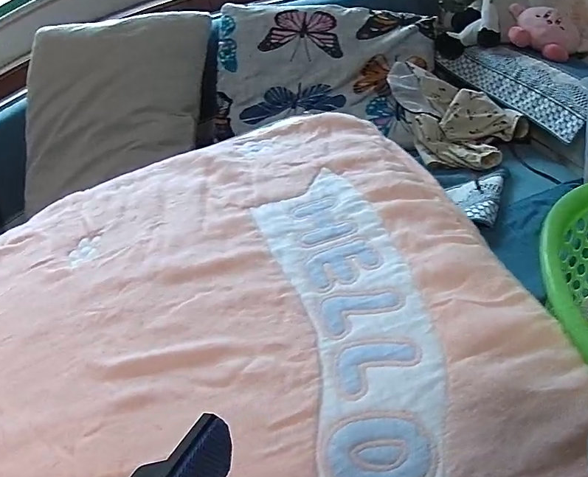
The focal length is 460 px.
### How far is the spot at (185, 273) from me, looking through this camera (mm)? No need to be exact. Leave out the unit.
358

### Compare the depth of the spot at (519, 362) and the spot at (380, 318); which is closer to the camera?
spot at (519, 362)

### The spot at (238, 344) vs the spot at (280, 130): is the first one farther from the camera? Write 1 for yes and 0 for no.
0

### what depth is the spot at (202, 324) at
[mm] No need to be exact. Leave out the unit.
310

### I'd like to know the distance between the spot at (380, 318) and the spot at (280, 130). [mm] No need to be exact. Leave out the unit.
311

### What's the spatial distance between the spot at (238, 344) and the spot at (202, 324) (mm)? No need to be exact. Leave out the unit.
37

